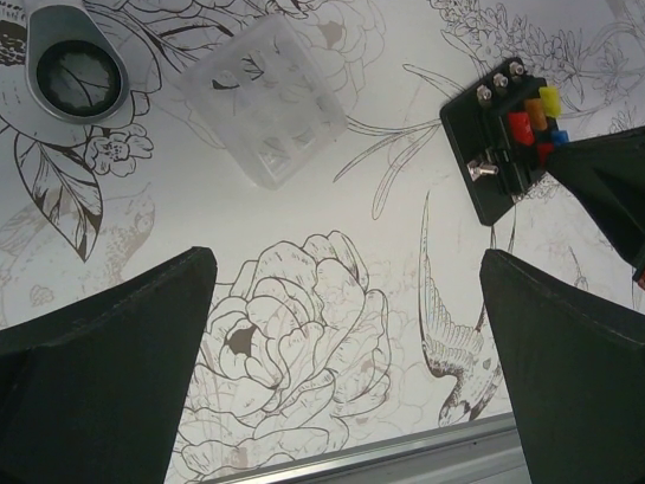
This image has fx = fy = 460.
end effector approach distance the shiny steel wrench at x=60, y=47 - 6.2 cm
hand lateral shift for the shiny steel wrench at x=60, y=47 - 9.5 cm left
